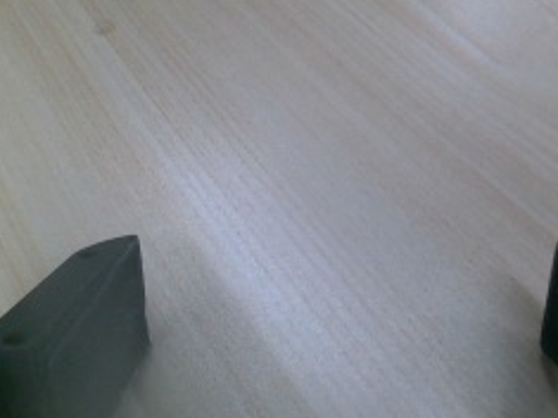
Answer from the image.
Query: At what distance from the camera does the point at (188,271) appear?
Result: It's 4.5 in away.
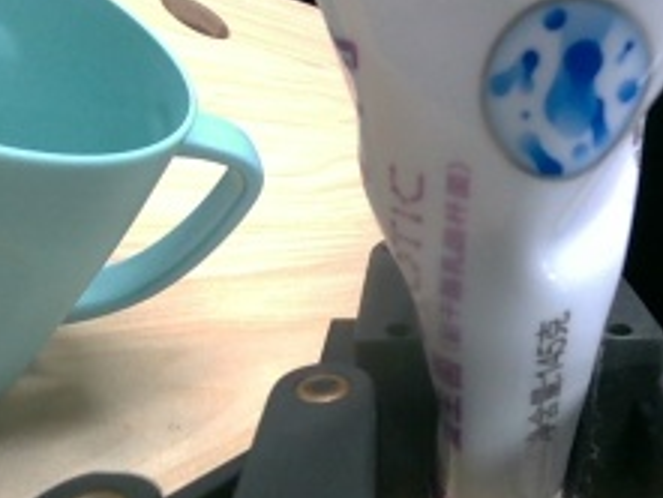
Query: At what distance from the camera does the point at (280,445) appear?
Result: It's 2.6 in away.
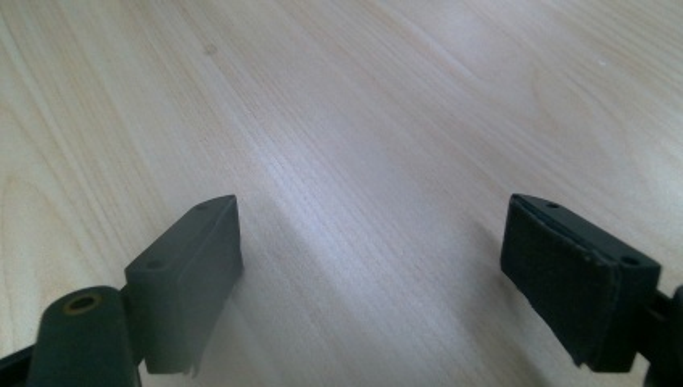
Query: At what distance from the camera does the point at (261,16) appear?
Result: It's 6.1 in away.
